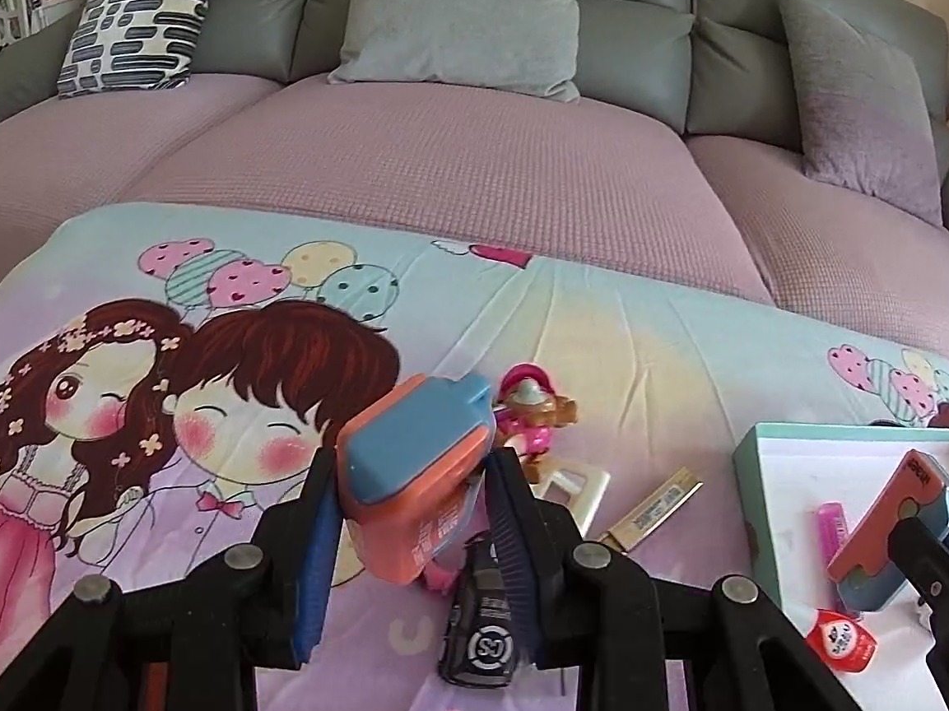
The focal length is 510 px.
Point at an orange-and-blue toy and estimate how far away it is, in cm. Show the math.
Position in the image: (410, 456)
Edges: (338, 481), (472, 477)
Apparent size = sqrt((472 - 338)^2 + (481 - 477)^2) = 134 px
True size: about 2.9 cm
Distance = focal length * true size / apparent size = 510 * 2.9 / 134 = 11.0 cm
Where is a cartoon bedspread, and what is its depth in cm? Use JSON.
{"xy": [154, 378], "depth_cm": 29.6}
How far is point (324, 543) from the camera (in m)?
0.09
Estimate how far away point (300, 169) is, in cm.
53.5
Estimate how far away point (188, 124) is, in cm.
69.7
